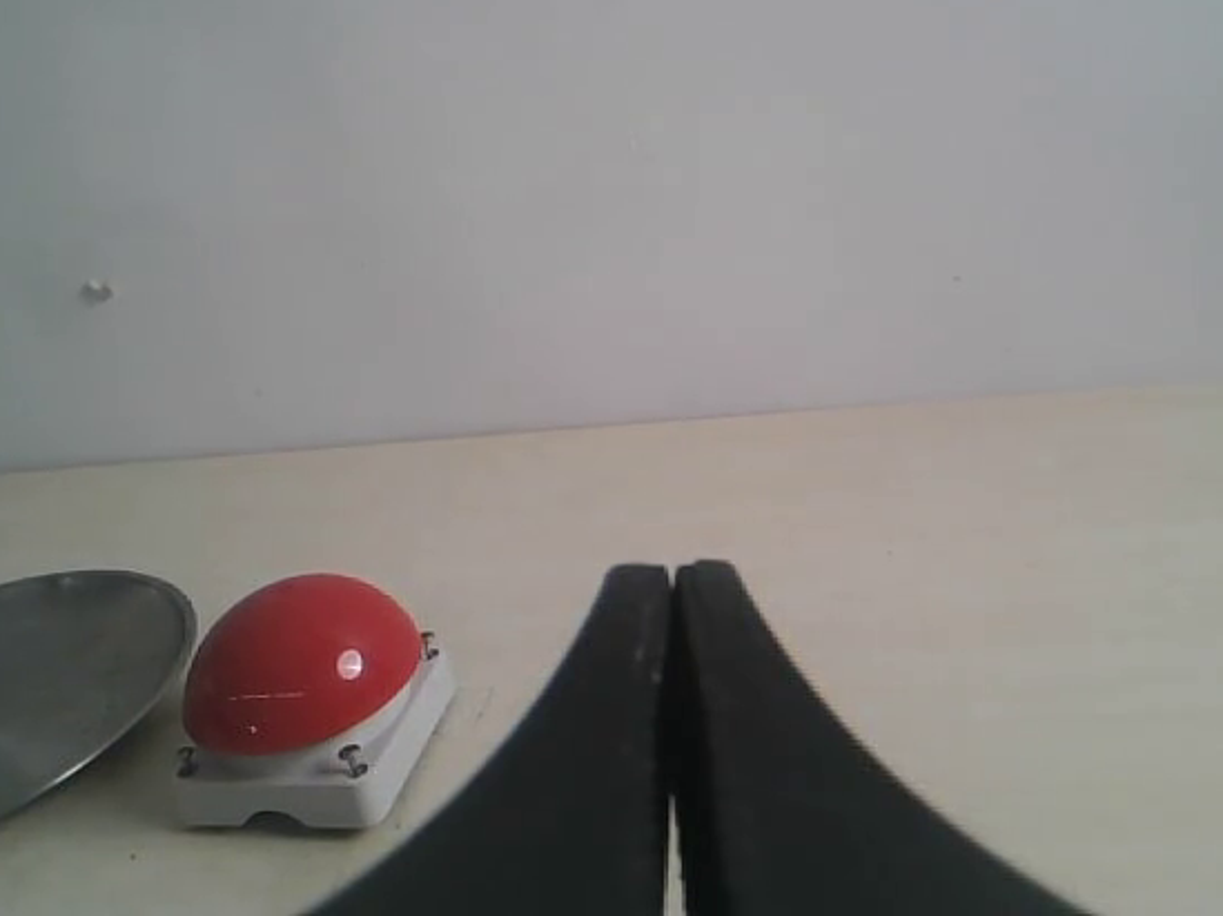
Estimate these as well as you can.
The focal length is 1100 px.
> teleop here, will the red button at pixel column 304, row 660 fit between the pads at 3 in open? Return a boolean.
false
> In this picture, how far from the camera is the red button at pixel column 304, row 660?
0.410 m
